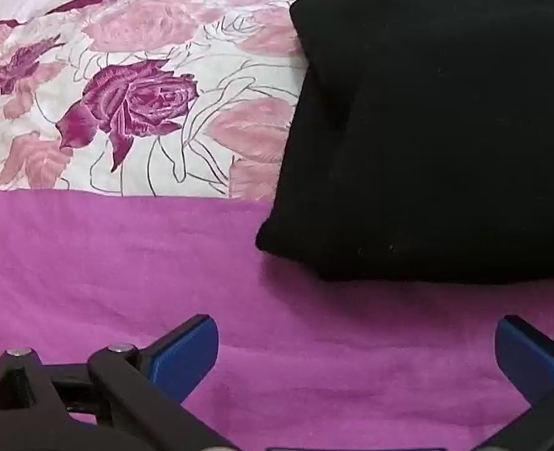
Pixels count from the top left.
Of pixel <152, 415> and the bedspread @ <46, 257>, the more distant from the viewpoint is the bedspread @ <46, 257>.
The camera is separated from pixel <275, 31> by 31.3 centimetres.
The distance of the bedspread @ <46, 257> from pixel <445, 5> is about 25.4 centimetres.
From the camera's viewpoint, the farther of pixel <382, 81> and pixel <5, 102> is pixel <5, 102>.
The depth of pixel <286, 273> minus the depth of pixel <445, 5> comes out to -3.4 centimetres.
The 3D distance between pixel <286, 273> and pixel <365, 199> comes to 5.2 centimetres.
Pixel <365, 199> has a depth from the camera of 16.7 centimetres.
